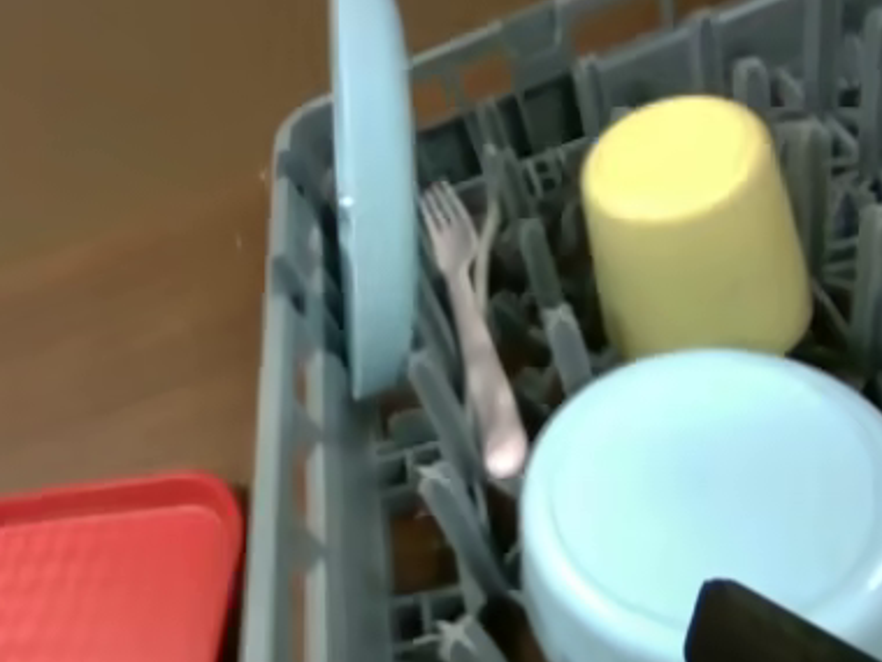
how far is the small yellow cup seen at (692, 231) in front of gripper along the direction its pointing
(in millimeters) About 152 mm, forward only.
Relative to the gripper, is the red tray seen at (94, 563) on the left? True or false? True.
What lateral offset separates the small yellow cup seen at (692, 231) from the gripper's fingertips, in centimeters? 11.0 cm right to line up with the small yellow cup seen at (692, 231).
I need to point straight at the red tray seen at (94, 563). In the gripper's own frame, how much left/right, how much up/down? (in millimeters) The in-plane displacement from the gripper axis to the red tray seen at (94, 563) amounts to 129 mm left and 207 mm down.
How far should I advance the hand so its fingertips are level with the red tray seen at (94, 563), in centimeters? Roughly 24.4 cm ahead of the tips.
